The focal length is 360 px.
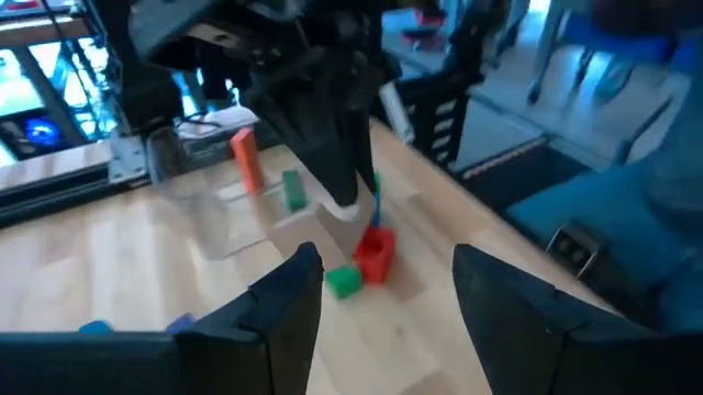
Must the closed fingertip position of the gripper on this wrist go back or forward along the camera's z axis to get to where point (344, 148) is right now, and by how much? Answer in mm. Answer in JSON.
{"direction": "forward", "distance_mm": 77}

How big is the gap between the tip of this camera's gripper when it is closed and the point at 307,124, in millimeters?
105

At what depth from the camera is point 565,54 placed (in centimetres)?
262.3

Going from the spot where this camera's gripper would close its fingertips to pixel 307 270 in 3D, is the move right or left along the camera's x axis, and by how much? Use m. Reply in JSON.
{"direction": "left", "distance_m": 0.022}

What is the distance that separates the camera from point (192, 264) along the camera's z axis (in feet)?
1.400

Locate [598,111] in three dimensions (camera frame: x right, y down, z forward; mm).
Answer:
(1498, -556, 2171)

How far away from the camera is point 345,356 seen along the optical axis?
13.18 inches

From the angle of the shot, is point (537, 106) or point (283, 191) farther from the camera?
point (537, 106)

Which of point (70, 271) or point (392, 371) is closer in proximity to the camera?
point (392, 371)

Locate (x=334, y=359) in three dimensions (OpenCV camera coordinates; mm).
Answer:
(-19, 148, 333)

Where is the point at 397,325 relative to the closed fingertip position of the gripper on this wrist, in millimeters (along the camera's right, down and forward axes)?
(32, 105, 246)

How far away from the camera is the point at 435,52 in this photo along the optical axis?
2.901 meters

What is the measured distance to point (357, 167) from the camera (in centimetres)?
20.8

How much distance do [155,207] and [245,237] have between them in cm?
16.0

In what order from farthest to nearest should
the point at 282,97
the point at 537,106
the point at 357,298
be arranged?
the point at 537,106
the point at 357,298
the point at 282,97

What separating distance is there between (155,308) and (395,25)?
3371 mm

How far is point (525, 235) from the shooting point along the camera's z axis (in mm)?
439

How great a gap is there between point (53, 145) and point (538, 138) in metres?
2.468

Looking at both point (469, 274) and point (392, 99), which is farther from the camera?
point (392, 99)

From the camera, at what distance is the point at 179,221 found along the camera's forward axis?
0.486m

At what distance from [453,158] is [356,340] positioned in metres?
0.592

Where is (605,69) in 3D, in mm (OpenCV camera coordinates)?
(1649, -868, 2315)

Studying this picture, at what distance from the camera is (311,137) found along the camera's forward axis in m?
0.189

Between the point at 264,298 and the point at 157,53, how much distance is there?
0.119 m

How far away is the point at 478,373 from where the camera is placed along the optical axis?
317 mm

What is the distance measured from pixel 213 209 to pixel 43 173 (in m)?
0.326

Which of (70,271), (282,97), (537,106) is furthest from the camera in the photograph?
(537,106)
